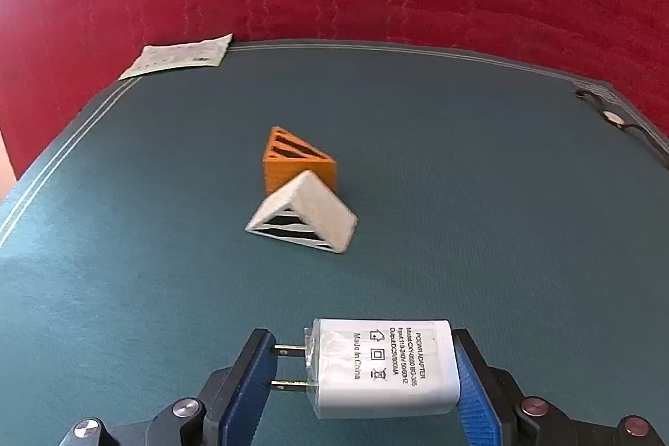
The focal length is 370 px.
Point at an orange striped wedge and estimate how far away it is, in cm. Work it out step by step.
Pixel: (297, 163)
Edge pixels: (262, 161), (332, 157)
Apparent size = sqrt((332 - 262)**2 + (161 - 157)**2) = 70 px
Actual size ~ 4.0 cm
Depth = focal length * actual size / apparent size = 370 * 4.0 / 70 = 21.1 cm
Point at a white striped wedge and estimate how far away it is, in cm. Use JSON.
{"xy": [306, 222], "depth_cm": 18.5}
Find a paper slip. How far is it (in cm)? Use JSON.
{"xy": [181, 57], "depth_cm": 40.1}
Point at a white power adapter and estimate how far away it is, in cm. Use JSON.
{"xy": [383, 376], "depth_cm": 9.9}
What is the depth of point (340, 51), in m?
0.433
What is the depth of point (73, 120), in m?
0.298
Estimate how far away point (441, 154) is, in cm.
27.5
